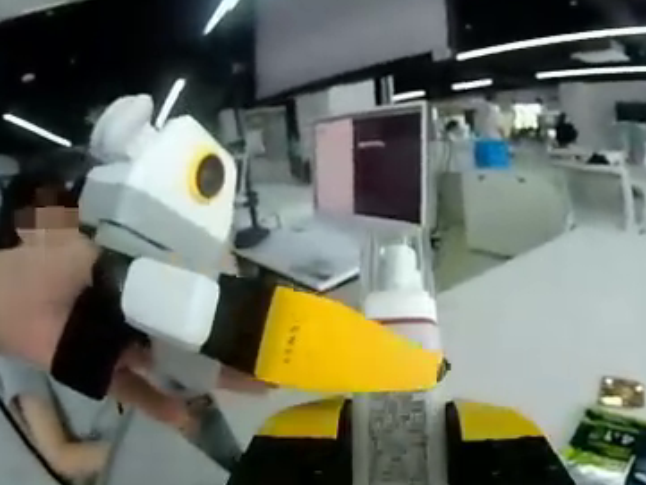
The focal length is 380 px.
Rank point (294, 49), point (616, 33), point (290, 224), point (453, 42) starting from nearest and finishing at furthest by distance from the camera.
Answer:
point (453, 42), point (294, 49), point (290, 224), point (616, 33)

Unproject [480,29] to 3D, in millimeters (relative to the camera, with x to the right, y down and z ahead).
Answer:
(1816, -2653, 3842)

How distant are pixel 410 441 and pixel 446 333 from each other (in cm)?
53.6

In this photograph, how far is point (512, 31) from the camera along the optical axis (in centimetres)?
370.2

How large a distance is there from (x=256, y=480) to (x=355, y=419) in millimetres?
41

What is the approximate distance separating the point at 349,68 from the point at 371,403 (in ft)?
2.102

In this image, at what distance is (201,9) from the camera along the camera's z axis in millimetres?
2869

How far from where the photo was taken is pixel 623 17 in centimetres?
261.1

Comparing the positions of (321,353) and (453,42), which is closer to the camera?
(321,353)

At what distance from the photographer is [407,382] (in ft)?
0.320

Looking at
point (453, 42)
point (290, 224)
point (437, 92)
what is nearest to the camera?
point (453, 42)

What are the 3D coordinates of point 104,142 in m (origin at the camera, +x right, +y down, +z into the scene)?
(-0.109, -0.046, 0.158)

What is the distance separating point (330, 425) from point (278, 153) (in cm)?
445.1

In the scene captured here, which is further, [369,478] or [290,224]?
[290,224]

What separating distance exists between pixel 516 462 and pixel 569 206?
2.295 m

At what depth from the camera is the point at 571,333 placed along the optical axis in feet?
1.621

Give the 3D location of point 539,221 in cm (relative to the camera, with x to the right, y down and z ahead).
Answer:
(155.5, -15.5, 242.3)

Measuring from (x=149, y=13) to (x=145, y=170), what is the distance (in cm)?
372.9

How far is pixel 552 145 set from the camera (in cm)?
419.8

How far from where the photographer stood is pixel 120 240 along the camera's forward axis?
0.476 ft

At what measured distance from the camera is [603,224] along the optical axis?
5.455ft

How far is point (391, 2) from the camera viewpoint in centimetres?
52.3

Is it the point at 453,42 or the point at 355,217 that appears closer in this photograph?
the point at 453,42
